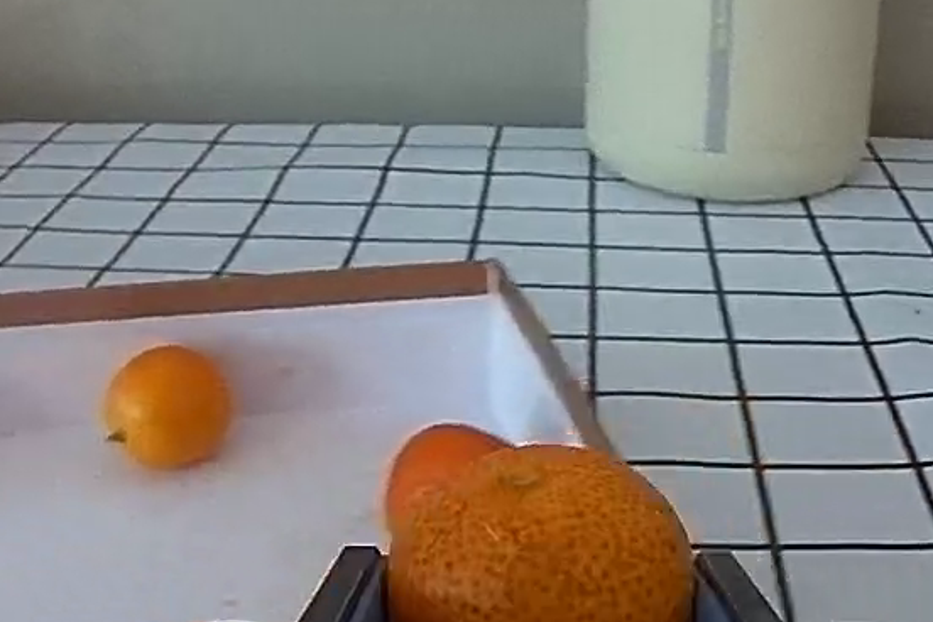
(1) In pixel coordinates, is x of the mandarin at (540, 595) minus x of the small orange fruit at (168, 403) negative or positive?
Solution: positive
(2) If both were identical tools, which would look larger to this wrist camera, the small orange fruit at (168, 403) or the mandarin at (540, 595)?
Solution: the mandarin
(3) When pixel columns are numbered from the right, which object has the smaller column index, the mandarin at (540, 595) or the small orange fruit at (168, 403)?
Solution: the mandarin
